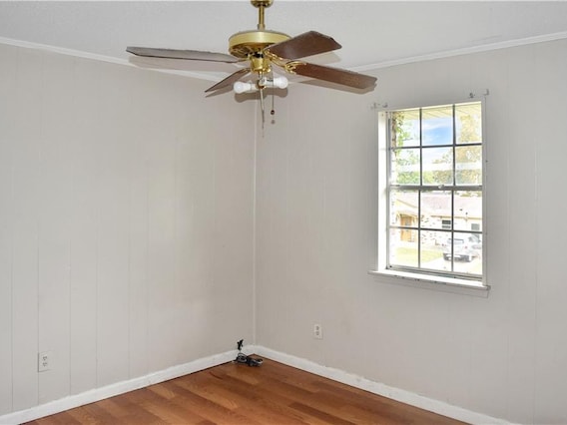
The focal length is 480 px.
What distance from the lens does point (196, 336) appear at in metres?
4.22

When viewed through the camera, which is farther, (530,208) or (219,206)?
(219,206)

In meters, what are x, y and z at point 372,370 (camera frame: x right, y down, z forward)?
(0.70, 1.25, 3.76)

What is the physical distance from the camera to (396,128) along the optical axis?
146 inches

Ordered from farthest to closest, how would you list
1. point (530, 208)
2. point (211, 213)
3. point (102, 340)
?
1. point (211, 213)
2. point (102, 340)
3. point (530, 208)

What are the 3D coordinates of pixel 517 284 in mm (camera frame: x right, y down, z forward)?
(1510, 467, 3071)

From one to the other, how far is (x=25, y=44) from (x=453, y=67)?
2.90 meters

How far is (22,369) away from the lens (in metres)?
3.23

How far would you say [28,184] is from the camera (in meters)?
3.23

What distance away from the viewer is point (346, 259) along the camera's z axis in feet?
12.9

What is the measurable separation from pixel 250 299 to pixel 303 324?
65 centimetres

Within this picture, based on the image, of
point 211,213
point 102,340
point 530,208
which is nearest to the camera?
point 530,208

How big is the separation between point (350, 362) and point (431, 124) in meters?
1.99

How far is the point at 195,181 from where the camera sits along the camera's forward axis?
13.7 ft

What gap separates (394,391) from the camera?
3618mm

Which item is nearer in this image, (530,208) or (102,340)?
(530,208)

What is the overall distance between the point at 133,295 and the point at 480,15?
10.2ft

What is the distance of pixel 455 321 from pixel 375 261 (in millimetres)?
735

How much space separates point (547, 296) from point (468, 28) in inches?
67.4

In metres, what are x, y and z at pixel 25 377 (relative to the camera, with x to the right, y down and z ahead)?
(-1.74, 1.12, 3.24)

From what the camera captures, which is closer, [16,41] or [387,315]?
[16,41]

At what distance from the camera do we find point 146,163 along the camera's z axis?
3847 mm

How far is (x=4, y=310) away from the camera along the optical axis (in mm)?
3144
